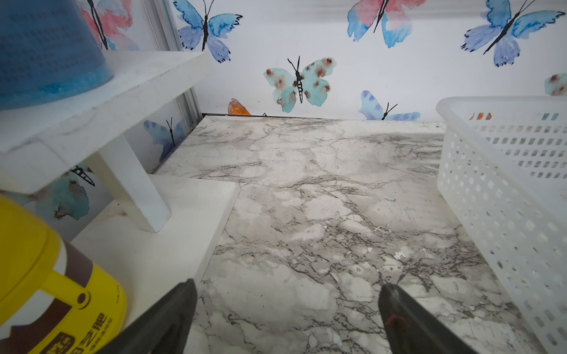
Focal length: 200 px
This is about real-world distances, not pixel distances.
Between the point at (283, 40) and the point at (279, 200), the distance is 31.1 centimetres.
Of the point at (283, 40) and the point at (121, 227), the camera is farther from the point at (283, 40).
The camera depth at the point at (211, 319) is 17.0 centimetres.
